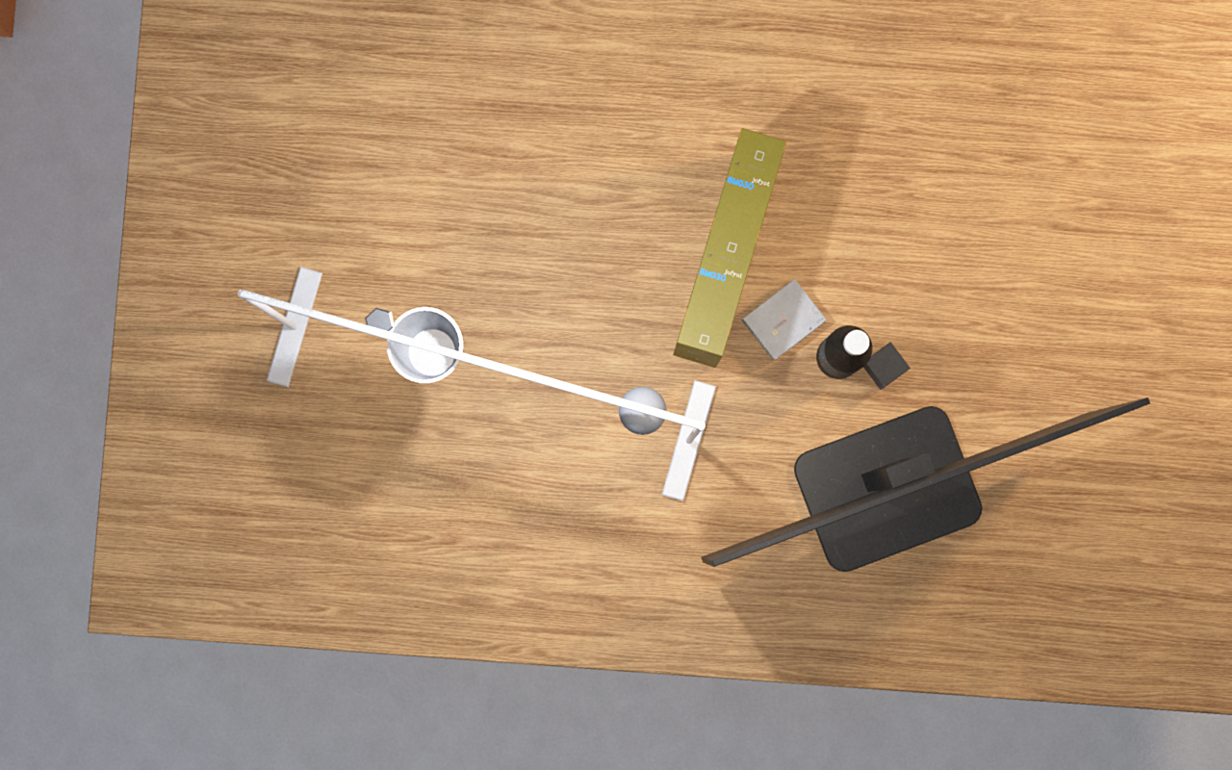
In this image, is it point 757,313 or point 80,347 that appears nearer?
point 757,313

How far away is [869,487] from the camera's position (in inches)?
113.83

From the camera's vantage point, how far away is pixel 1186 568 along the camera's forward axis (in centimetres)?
293.4

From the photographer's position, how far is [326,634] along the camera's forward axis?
2.929 metres

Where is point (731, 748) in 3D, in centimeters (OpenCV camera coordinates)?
(19.2, 60.7, 366.8)

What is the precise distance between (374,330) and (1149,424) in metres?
1.085

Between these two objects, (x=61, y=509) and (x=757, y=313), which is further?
(x=61, y=509)

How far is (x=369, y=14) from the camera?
298.5cm

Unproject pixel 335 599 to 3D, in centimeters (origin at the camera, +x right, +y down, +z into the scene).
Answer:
(-37.5, 28.6, 293.2)

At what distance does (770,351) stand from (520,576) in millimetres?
449

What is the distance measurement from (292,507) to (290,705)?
0.830 m

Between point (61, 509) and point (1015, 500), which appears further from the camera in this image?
point (61, 509)

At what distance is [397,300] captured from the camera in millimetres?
2959

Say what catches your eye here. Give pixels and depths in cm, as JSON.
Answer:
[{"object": "ball", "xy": [642, 419], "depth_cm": 255.9}, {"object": "cup", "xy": [429, 333], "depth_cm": 266.0}]

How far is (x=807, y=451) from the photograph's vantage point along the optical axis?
2936 millimetres

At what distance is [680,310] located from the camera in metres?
2.957

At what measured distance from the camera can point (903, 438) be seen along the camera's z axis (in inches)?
115.58

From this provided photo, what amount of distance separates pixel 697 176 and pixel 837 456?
423 millimetres
